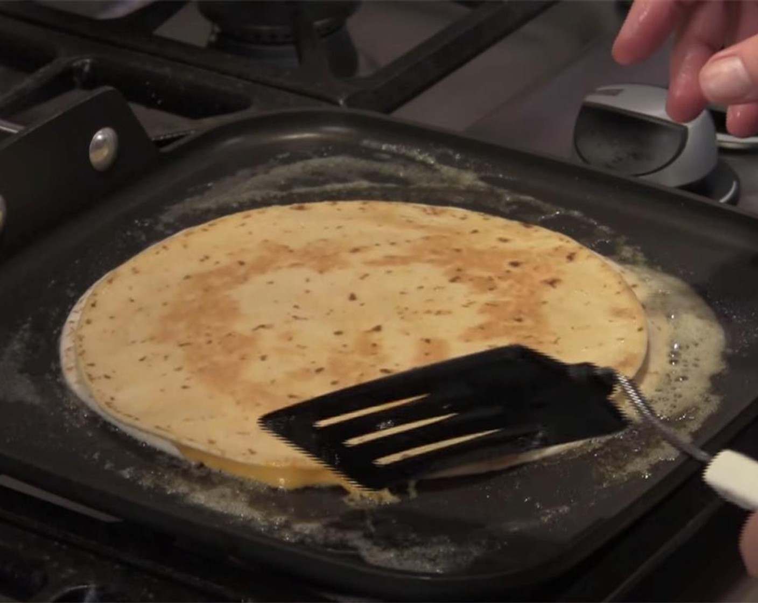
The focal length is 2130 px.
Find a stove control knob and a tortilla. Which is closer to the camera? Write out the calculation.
Stove control knob: pixel (644, 135), depth ≈ 84.2 cm
Tortilla: pixel (330, 319), depth ≈ 74.0 cm
Depths: 74.0 < 84.2
Answer: tortilla
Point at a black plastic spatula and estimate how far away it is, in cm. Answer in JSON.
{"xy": [456, 409], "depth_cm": 65.4}
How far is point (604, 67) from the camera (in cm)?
98.9
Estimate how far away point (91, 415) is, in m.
0.706
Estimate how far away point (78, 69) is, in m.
0.952
